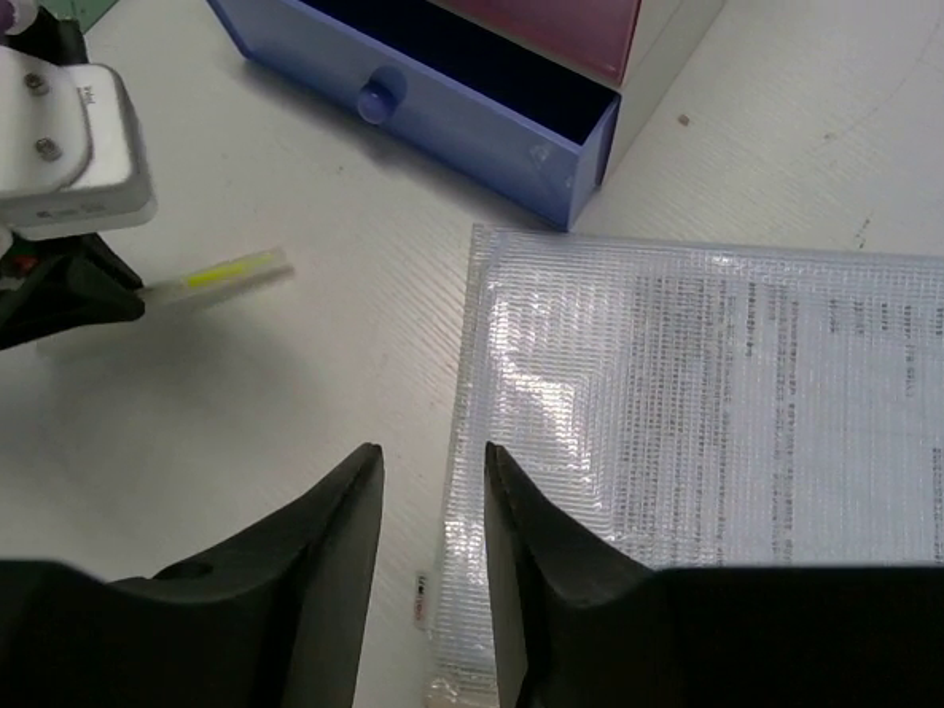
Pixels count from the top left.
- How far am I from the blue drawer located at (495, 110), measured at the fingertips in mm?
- around 173mm
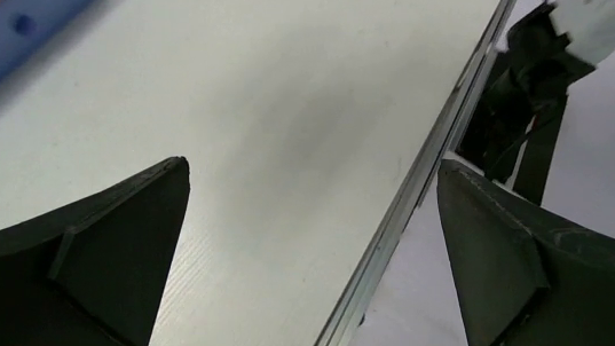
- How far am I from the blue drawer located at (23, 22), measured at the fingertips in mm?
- around 429mm
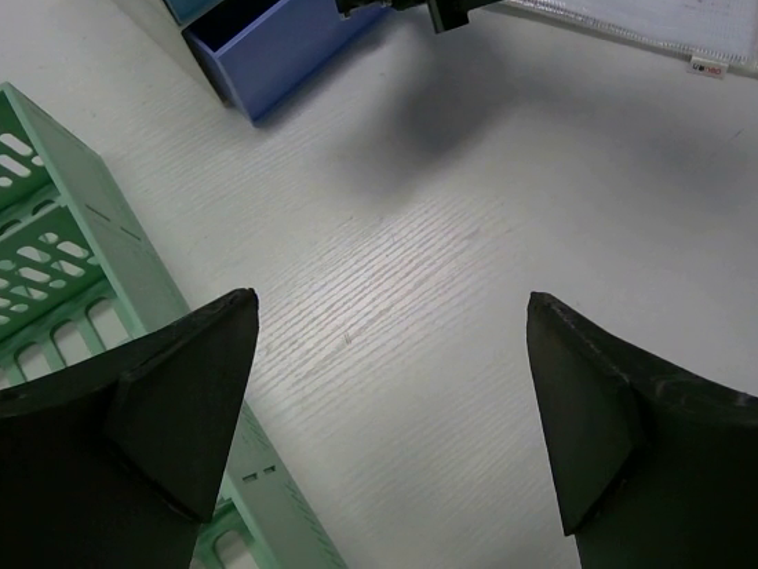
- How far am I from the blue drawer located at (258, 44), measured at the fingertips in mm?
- around 231mm
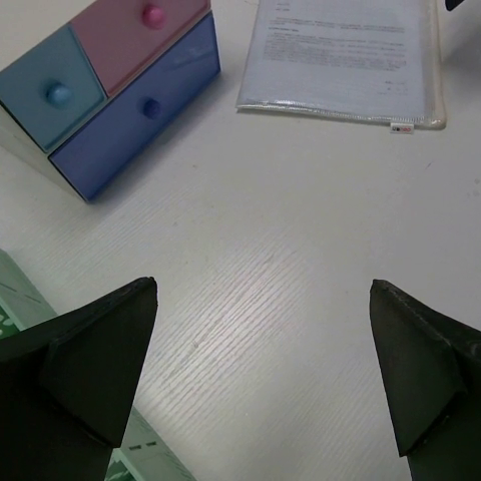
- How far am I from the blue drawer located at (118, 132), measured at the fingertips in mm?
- around 308mm
